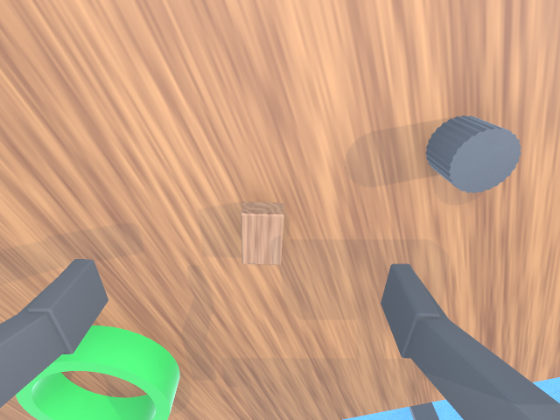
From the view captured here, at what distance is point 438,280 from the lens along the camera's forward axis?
17.4cm

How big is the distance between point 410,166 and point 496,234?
2.67 inches

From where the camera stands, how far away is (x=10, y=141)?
0.127 m

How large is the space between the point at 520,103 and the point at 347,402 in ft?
0.787

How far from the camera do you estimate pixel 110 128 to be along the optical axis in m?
0.125

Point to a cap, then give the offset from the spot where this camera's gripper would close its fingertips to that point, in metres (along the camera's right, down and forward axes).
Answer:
(472, 153), offset (0.085, -0.045, 0.019)

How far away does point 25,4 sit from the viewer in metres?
0.103

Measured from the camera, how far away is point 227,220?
0.492ft

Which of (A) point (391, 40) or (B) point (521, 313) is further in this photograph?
(B) point (521, 313)

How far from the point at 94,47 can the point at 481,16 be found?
0.473 ft

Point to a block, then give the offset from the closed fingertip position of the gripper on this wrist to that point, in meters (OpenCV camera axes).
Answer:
[262, 233], offset (0.003, -0.012, 0.046)

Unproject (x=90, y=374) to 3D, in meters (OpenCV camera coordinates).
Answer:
(-0.139, 0.121, 0.215)

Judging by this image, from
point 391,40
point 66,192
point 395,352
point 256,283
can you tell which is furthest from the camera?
point 395,352

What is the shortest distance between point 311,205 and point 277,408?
0.636 feet

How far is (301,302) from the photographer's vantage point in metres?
0.181

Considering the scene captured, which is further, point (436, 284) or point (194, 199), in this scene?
point (436, 284)

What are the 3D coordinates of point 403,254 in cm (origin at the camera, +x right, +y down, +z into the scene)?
(6.9, 2.5, 16.4)

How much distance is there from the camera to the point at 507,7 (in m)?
0.107

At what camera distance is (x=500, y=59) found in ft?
0.378
